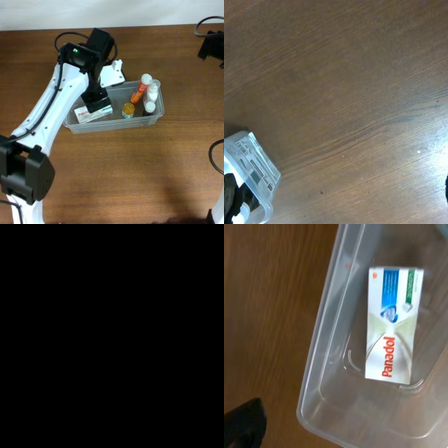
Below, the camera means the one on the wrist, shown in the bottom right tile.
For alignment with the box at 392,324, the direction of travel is right.
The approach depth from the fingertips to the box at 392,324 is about 12.3 centimetres.
